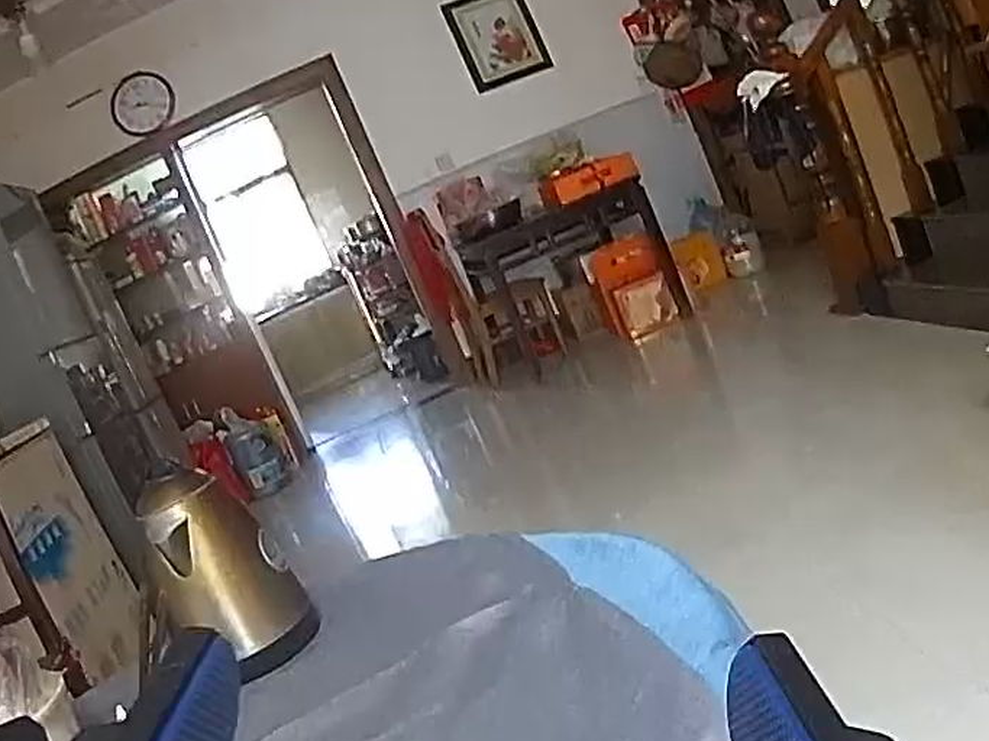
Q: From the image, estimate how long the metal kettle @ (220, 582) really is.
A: The overall length of the metal kettle @ (220, 582) works out to 22.7 cm.
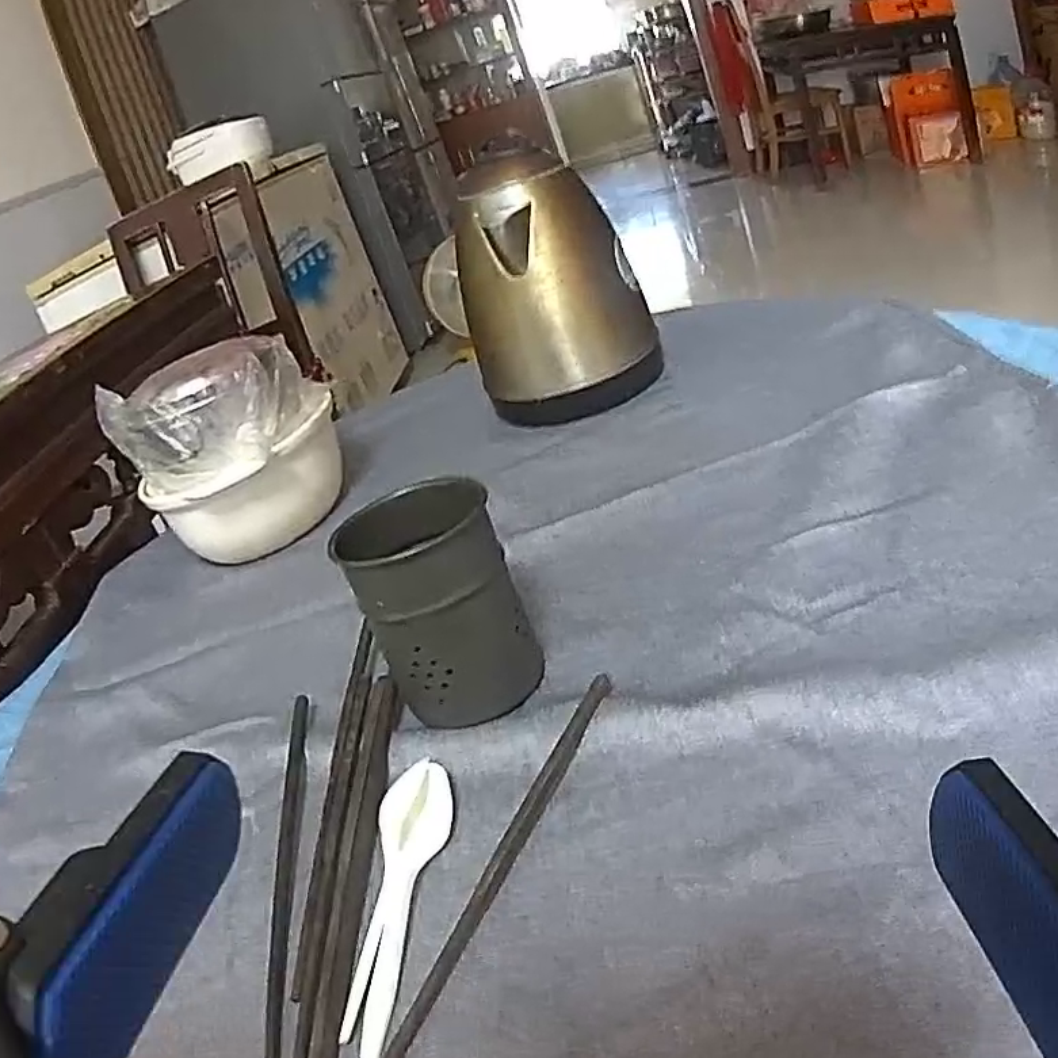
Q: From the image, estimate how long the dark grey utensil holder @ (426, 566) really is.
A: The overall length of the dark grey utensil holder @ (426, 566) works out to 12.3 cm.
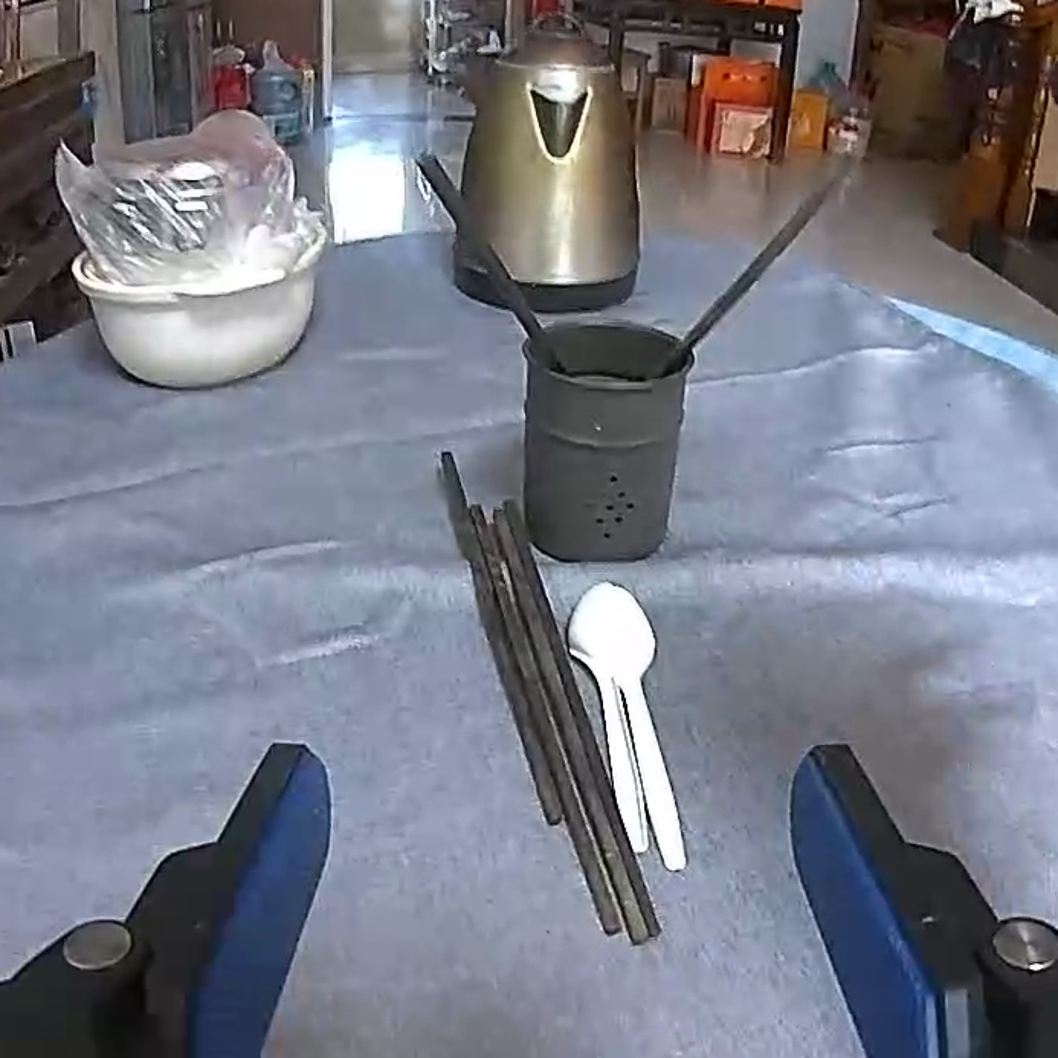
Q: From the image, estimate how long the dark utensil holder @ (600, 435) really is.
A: The overall length of the dark utensil holder @ (600, 435) works out to 12.2 cm.
